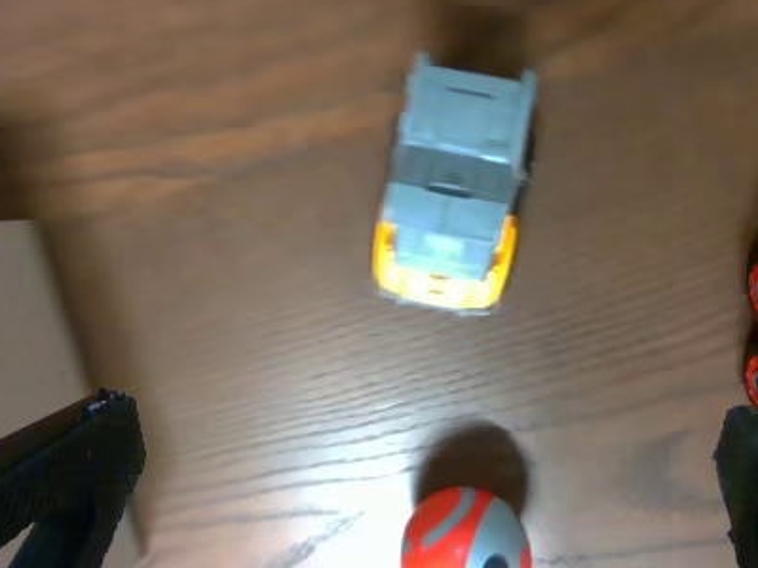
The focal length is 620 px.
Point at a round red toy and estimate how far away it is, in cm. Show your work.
Location: (464, 532)
Opposite edges: (407, 528), (521, 528)
Span in pixels = 521 - 407 = 114 px
Actual span ≈ 5.0 cm
Depth = focal length · actual span / span in pixels = 620 · 5.0 / 114 = 27.2 cm
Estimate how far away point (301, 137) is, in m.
0.304
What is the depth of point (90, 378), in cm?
31.7
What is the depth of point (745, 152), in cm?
28.7
